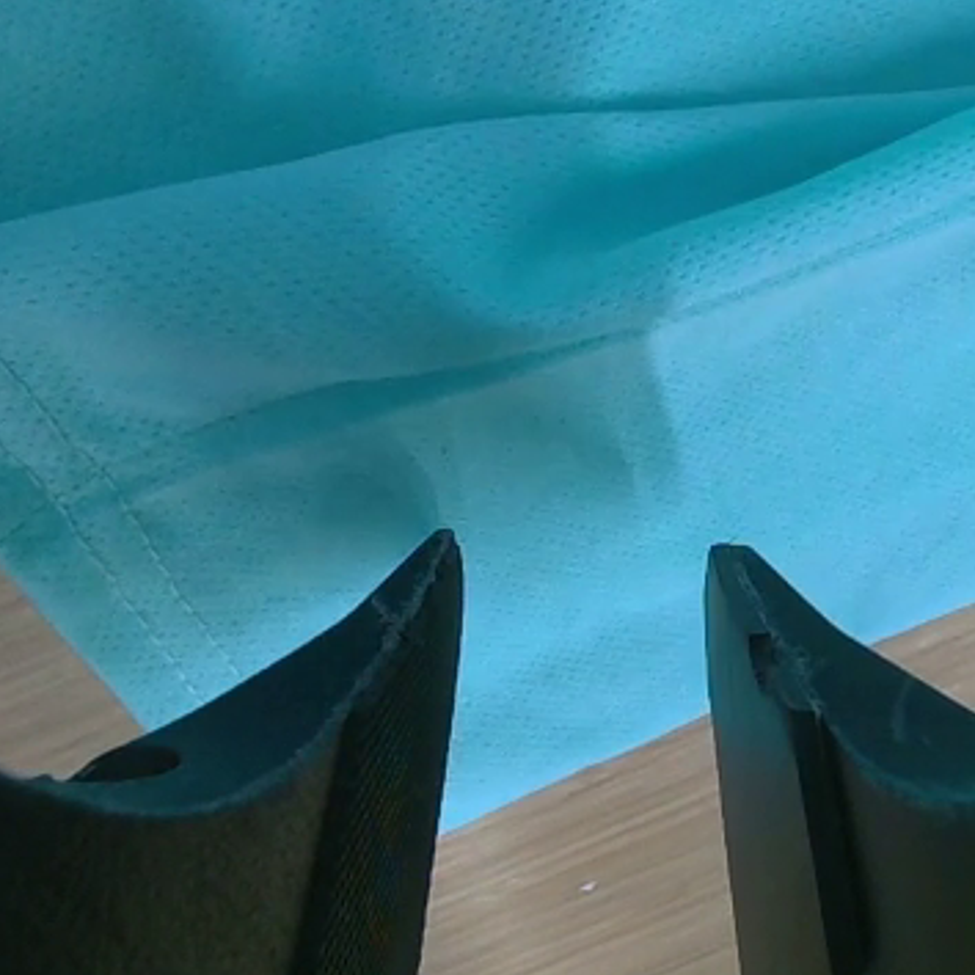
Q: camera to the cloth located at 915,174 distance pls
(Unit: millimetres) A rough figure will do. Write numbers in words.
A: One hundred thirty-eight millimetres
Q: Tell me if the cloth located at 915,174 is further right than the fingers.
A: Yes
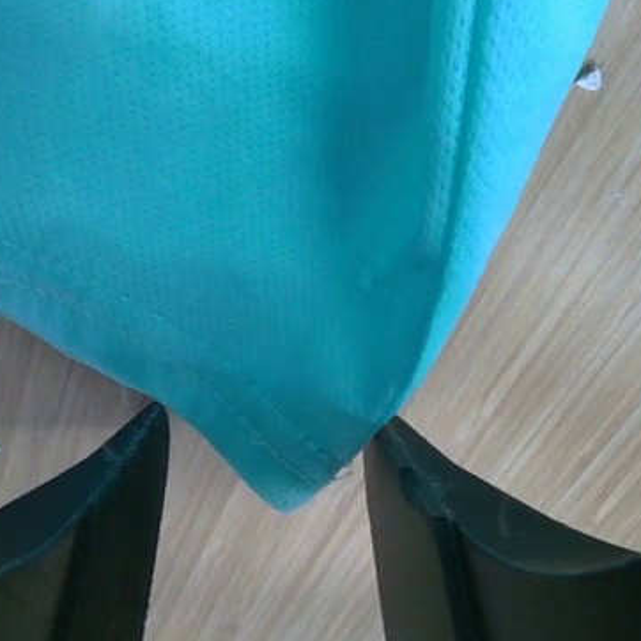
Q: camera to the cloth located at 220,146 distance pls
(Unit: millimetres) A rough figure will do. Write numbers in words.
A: One hundred seventeen millimetres
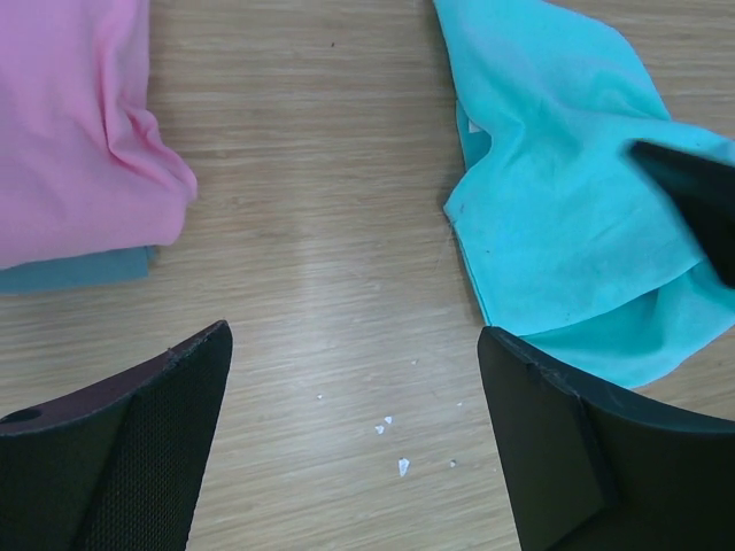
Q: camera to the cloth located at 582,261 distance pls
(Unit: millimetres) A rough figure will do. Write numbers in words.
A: Three hundred seventy-seven millimetres
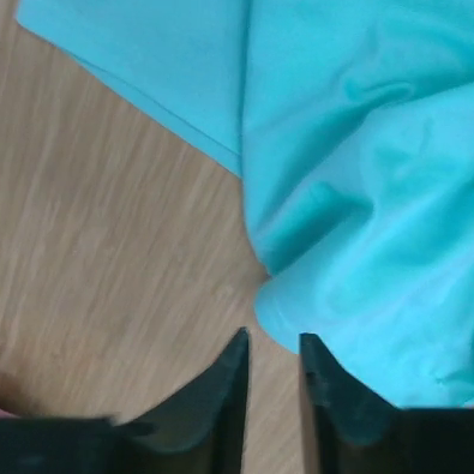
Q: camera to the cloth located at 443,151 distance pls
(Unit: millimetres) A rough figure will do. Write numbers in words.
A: Two hundred three millimetres
